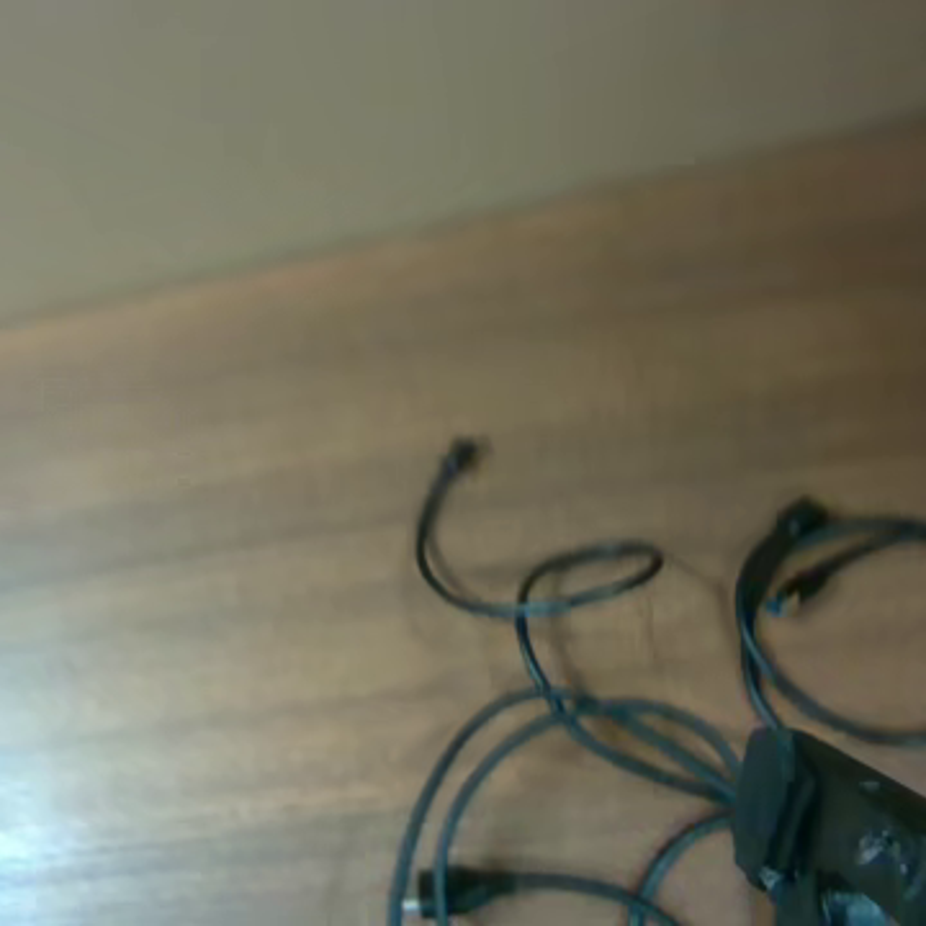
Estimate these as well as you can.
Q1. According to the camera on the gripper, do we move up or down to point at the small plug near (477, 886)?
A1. down

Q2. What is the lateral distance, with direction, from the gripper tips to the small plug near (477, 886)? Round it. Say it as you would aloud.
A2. right by five centimetres

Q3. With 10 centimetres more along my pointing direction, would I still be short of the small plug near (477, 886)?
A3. yes

